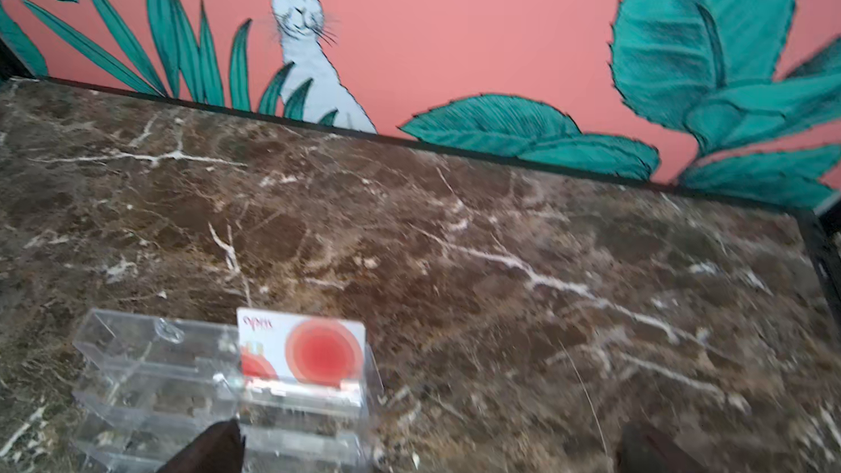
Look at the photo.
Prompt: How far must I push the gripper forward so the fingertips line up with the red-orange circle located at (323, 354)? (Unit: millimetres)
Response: 127 millimetres

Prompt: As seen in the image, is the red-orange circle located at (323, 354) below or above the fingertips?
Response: above

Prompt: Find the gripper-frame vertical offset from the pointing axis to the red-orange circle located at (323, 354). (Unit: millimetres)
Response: down 97 millimetres

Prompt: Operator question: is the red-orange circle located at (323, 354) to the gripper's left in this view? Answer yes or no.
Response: yes

